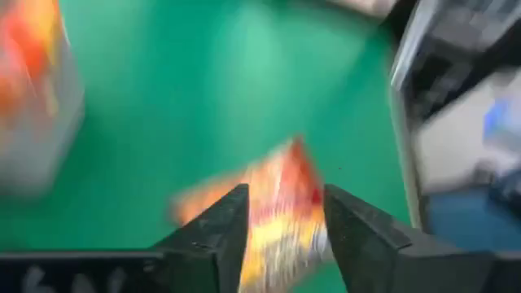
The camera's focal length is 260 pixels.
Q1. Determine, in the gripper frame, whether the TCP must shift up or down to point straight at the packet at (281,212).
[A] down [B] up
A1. A

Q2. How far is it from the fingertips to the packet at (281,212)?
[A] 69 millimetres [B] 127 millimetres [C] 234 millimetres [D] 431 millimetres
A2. B

